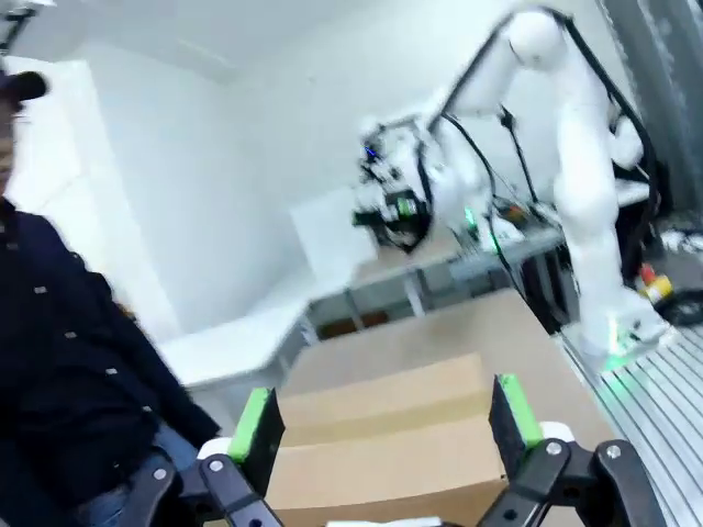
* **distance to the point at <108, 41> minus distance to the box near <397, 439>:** 123 cm
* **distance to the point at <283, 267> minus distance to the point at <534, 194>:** 114 cm
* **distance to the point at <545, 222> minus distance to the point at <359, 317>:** -130 cm
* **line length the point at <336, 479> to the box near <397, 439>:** 8 cm
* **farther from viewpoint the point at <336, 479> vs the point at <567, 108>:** the point at <567, 108>
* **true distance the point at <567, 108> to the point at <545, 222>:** 136 cm
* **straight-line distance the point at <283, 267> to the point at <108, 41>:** 216 cm
